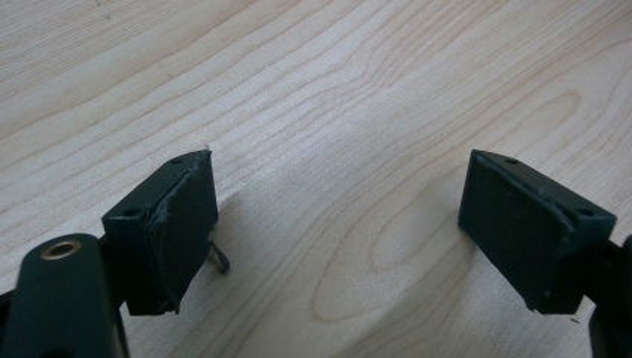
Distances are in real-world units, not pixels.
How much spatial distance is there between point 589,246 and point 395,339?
51 millimetres

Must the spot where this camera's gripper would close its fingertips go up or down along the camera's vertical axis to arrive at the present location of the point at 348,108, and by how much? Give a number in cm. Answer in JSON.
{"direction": "up", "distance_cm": 2.8}

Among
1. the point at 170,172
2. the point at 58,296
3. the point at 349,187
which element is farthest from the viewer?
the point at 349,187

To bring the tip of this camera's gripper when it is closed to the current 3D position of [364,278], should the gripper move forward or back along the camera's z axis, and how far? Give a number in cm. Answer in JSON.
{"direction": "back", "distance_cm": 1.8}

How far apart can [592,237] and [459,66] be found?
9.0 centimetres

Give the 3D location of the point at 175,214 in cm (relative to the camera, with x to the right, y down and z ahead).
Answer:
(-3.0, 0.7, 7.0)

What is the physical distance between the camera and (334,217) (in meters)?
0.10

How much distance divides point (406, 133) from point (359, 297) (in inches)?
2.28

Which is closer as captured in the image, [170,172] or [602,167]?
[170,172]

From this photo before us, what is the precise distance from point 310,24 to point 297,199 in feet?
0.26

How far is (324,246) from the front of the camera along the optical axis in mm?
97

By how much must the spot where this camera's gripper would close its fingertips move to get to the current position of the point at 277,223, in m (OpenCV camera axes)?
(-0.022, 0.012, -0.011)

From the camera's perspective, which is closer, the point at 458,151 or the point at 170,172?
the point at 170,172

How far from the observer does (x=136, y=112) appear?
117mm

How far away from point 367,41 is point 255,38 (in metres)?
0.05

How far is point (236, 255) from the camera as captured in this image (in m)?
0.10

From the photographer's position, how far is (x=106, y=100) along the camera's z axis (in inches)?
4.70

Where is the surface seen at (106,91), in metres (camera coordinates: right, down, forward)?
(-0.079, -0.033, 0.121)

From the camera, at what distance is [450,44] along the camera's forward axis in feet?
0.43

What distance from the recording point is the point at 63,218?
100 mm

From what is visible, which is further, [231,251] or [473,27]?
[473,27]

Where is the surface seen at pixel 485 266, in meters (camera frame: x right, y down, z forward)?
(0.050, 0.026, 0.095)

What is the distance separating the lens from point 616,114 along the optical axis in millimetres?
118

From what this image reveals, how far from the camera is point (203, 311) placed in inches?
3.53

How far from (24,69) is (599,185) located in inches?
8.40

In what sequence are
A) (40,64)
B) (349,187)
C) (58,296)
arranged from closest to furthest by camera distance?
(58,296), (349,187), (40,64)

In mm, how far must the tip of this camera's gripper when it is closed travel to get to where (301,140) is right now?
21
